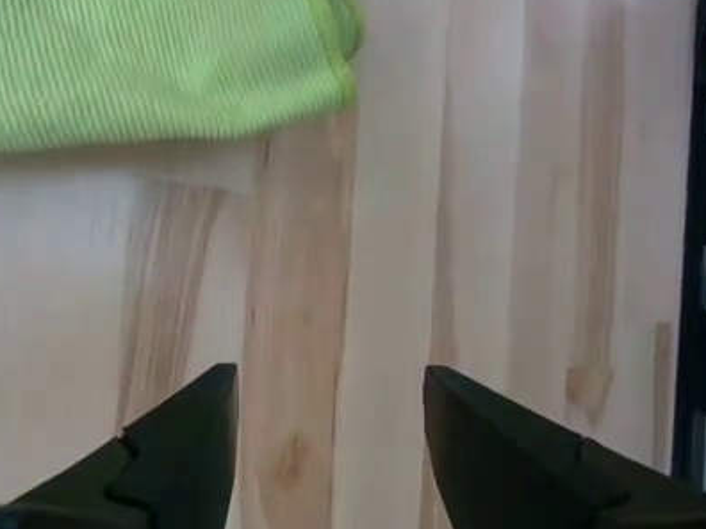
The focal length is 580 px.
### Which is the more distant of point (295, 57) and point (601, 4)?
point (601, 4)

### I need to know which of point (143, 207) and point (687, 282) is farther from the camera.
point (687, 282)

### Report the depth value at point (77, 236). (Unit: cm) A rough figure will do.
17

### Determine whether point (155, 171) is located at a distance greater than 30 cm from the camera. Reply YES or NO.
NO

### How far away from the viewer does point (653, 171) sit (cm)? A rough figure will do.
34

